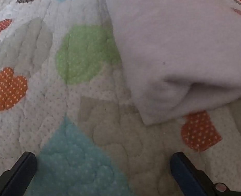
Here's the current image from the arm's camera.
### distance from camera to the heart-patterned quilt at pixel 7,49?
Estimated at 16.8 centimeters.

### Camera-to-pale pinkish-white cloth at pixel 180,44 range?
Looks like 10.1 centimeters.

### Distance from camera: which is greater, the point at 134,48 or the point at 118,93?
The farther one is the point at 118,93.

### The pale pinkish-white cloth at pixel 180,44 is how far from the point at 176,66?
Roughly 2.3 centimeters.

